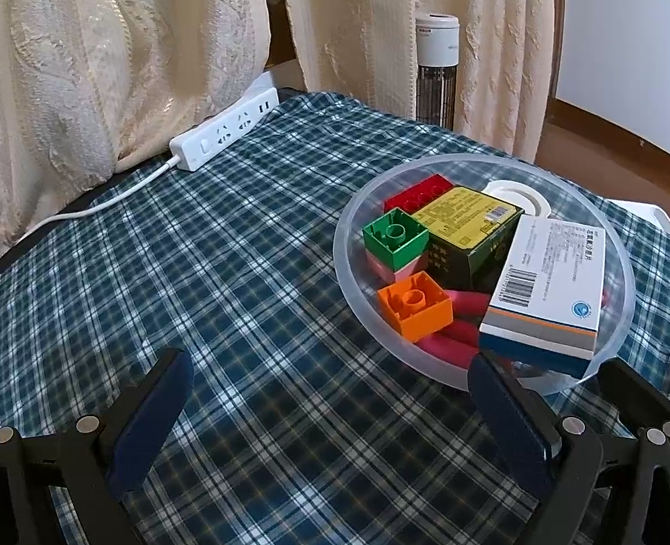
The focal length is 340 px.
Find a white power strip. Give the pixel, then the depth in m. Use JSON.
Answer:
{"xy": [224, 131], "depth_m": 0.409}

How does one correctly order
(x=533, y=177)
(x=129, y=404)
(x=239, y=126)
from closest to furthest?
(x=129, y=404) → (x=533, y=177) → (x=239, y=126)

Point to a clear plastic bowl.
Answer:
[350, 265]

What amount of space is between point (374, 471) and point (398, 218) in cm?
16.0

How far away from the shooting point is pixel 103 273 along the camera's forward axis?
28.7 centimetres

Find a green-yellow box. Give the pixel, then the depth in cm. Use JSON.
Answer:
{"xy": [467, 232], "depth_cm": 20.8}

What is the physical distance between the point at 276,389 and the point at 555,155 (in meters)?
2.135

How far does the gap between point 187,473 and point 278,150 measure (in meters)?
0.356

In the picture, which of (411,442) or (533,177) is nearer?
(411,442)

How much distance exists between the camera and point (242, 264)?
272 mm

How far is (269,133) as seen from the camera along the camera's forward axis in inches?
17.21

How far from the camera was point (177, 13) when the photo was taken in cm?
32.5

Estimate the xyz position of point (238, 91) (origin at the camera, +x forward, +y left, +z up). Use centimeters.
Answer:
(39.1, 12.6, 23.4)

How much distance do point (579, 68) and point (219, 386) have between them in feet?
8.789

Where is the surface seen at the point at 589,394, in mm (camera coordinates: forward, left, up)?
(163, -161, -80)

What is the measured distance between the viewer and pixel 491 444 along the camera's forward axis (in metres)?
0.161

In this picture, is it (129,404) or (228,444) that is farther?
(228,444)

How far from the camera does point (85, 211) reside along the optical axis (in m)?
0.349

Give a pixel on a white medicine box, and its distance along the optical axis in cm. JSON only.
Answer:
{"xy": [548, 288], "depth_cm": 16.2}

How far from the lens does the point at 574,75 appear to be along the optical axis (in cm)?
166.0

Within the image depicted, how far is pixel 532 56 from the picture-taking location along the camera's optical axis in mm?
950
